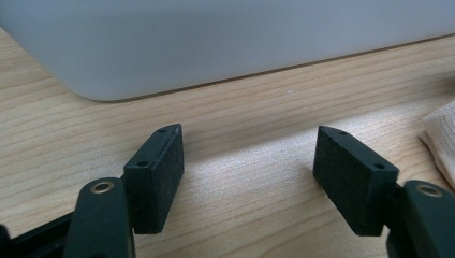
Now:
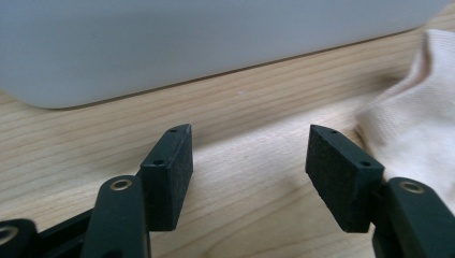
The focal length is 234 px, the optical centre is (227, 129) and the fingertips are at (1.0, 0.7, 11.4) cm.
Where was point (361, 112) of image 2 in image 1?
[429, 117]
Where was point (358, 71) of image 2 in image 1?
[420, 73]
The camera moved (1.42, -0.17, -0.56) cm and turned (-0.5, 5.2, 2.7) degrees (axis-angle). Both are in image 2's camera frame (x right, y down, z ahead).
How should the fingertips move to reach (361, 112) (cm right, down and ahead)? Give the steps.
In image 1: (429, 117)
Lens distortion: small
Without the rotation = (429, 117) rotated by (0.5, -5.2, -2.7) degrees = (394, 107)
Shift in x = 394 − 361 = 33 px
Pixels from centre = 394 − 227 = 167 px
Depth = (focal length × move right − pixels from centre × move ahead) / shift = (234 × 1.42 − 167 × (-0.56)) / 33 = (332.28 − (-93.52)) / 33 = 425.8 / 33 = 12.9 cm
Right of the camera = (x − centre x) × depth / focal length = (361 − 227) × 12.9 / 234 = 7.4 cm
Down from the camera = (y − centre y) × depth / focal length = (112 − 129) × 12.9 / 234 = -0.9 cm
Offset = (right, down, depth) − fingertips = (7.4, -0.9, 12.9) − (1.0, 0.7, 11.4) = (6.4, -1.6, 1.5) cm
Would closing now pinch that exact spot? no
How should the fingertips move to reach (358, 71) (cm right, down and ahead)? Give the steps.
In image 1: (420, 73)
Lens distortion: small
Without the rotation = (420, 73) rotated by (0.5, -5.2, -2.7) degrees = (384, 67)
Shift in x = 384 − 358 = 26 px
Pixels from centre = 384 − 227 = 157 px
Depth = (focal length × move right − pixels from centre × move ahead) / shift = (234 × 1.42 − 157 × (-0.56)) / 26 = (332.28 − (-87.92)) / 26 = 420.2 / 26 = 16.2 cm
Right of the camera = (x − centre x) × depth / focal length = (358 − 227) × 16.2 / 234 = 9.1 cm
Down from the camera = (y − centre y) × depth / focal length = (71 − 129) × 16.2 / 234 = -4.0 cm
Offset = (right, down, depth) − fingertips = (9.1, -4.0, 16.2) − (1.0, 0.7, 11.4) = (8.1, -4.7, 4.8) cm
Would closing now pinch that exact spot? no
